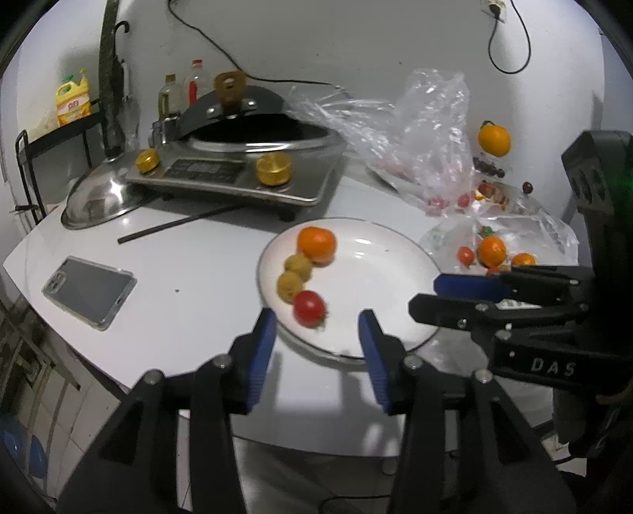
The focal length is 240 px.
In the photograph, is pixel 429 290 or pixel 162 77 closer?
pixel 429 290

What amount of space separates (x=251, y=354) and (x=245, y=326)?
0.119 metres

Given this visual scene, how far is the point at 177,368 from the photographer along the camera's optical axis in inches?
6.06

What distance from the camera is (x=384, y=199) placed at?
1.365 feet

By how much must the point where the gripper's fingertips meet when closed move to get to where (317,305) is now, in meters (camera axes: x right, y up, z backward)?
(0.002, -0.004, -0.053)

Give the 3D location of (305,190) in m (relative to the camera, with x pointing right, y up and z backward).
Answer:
(-0.010, 0.070, -0.256)

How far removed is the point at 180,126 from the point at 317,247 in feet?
1.346

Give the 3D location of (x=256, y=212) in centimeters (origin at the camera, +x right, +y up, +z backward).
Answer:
(-8.5, 6.2, -34.0)

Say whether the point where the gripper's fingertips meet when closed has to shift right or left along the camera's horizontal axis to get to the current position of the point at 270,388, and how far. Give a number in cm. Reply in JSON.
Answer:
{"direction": "left", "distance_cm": 3.2}

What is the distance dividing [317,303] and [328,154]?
23.8 cm

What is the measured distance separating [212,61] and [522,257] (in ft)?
2.942

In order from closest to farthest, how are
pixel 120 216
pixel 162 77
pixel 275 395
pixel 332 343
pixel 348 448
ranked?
pixel 348 448 → pixel 275 395 → pixel 332 343 → pixel 120 216 → pixel 162 77

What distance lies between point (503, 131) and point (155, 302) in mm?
776

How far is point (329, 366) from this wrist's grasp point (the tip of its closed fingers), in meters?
0.068

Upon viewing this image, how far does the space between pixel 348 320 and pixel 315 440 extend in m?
0.105

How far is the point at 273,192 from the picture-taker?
25.5 cm

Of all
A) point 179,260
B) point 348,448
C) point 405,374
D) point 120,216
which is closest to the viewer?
point 405,374

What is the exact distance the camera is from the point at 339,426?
0.135 metres

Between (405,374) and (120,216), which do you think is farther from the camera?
(120,216)

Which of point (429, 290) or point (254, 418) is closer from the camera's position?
point (254, 418)

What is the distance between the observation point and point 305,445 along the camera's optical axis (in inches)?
4.85

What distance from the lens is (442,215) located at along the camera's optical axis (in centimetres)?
37.5

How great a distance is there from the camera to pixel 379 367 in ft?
0.265

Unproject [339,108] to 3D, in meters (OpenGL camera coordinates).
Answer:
(0.052, 0.314, -0.450)

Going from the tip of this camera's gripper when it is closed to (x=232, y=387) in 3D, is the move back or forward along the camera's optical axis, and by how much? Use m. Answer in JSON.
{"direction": "back", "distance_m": 0.062}

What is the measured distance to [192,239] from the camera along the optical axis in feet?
0.918

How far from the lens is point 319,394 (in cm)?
15.4
